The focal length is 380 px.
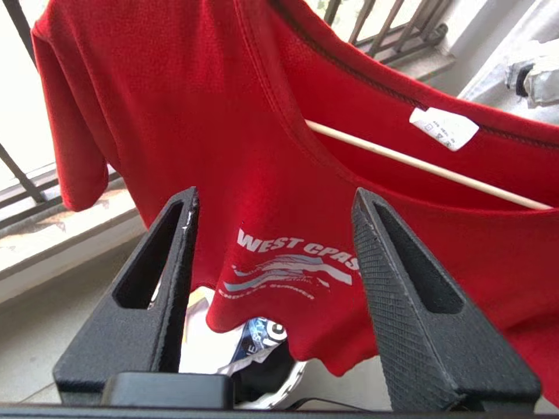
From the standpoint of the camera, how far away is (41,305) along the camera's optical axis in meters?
1.07

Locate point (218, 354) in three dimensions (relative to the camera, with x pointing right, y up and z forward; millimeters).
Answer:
(-128, -302, 776)

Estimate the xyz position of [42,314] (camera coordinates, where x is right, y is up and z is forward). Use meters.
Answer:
(-0.710, -0.316, 1.064)

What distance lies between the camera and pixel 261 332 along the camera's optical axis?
801 millimetres

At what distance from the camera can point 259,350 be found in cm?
79.6

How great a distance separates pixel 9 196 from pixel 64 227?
0.467 ft

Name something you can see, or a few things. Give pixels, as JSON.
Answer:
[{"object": "chest lettering", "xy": [301, 247]}]

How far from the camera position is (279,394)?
0.79 m

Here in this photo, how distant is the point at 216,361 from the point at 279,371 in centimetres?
14.0

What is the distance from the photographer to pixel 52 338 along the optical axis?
1.05 m

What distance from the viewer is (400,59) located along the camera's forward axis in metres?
1.27

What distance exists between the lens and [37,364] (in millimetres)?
1013

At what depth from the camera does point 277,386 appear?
0.80 metres
